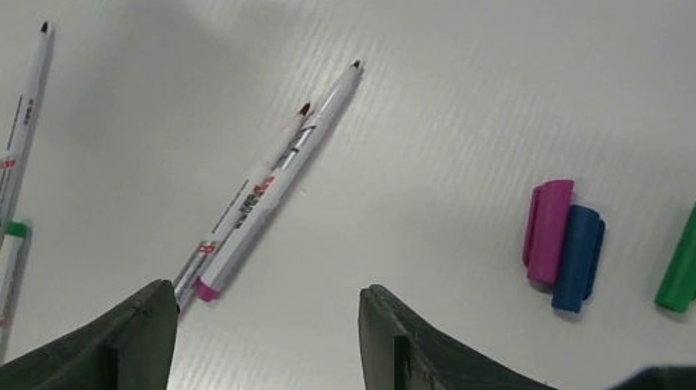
> If a sheet were pulled sideways across the picture so it covered the magenta cap at (552, 197) before the green cap at (695, 257), which side would it come from, right or left? Return JSON.
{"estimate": "left"}
> An instruction says 'move ___ from the magenta cap at (552, 197) to reach the green cap at (695, 257)' in the camera's view. Which word would make it wrong, right or left? Return JSON.
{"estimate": "left"}
> If the gripper moved a little to the right in this view, would it get closer to the blue cap at (583, 237)? Return JSON.
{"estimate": "yes"}
